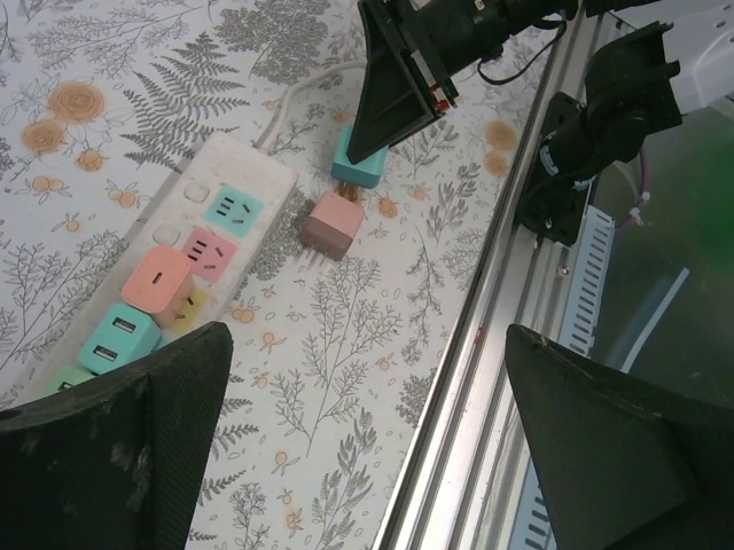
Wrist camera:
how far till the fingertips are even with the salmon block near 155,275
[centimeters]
9.2 cm.

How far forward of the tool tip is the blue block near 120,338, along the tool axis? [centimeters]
5.2 cm.

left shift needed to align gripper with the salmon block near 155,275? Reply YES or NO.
YES.

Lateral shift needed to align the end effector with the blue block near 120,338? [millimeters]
Left by 139 mm.

